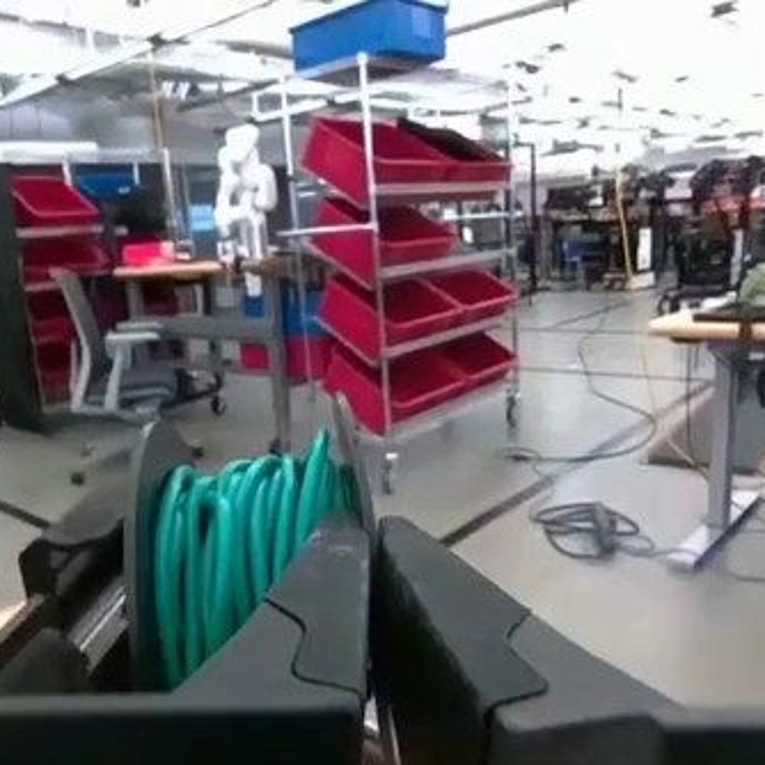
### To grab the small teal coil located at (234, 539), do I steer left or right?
Looks like left.

